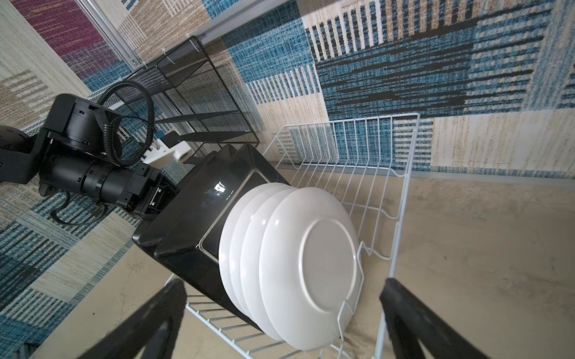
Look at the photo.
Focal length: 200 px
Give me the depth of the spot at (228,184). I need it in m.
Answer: about 0.315m
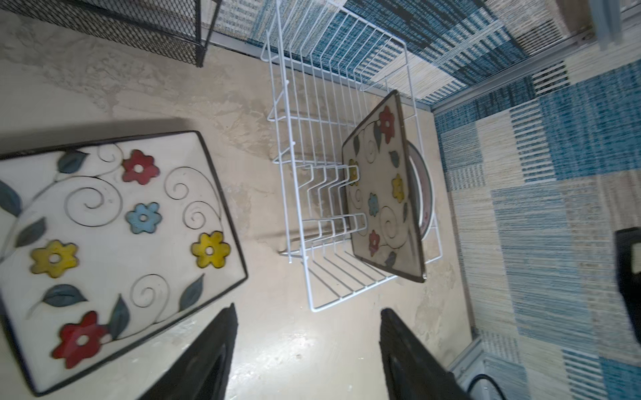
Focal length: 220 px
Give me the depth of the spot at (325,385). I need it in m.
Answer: about 0.394m
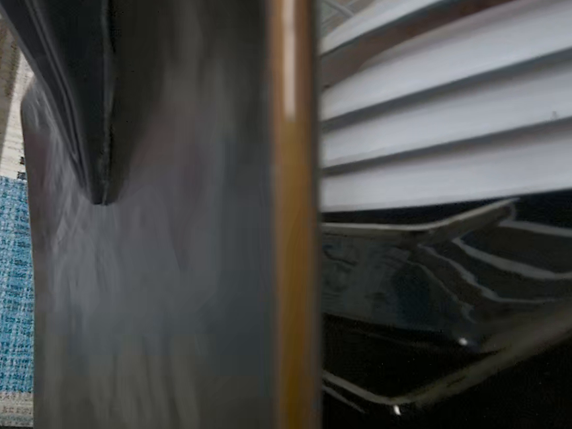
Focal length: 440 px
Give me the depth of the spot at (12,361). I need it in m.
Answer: about 0.401m
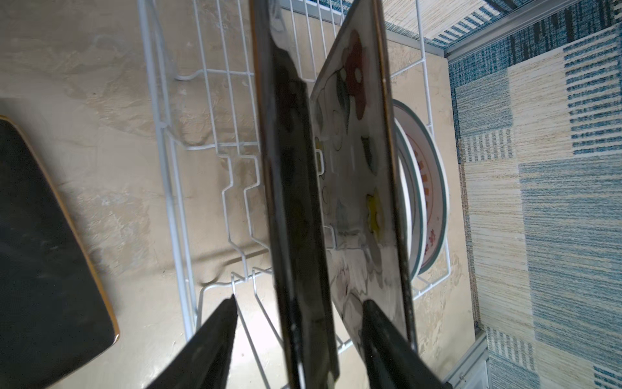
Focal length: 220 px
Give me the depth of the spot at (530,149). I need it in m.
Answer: about 0.493m
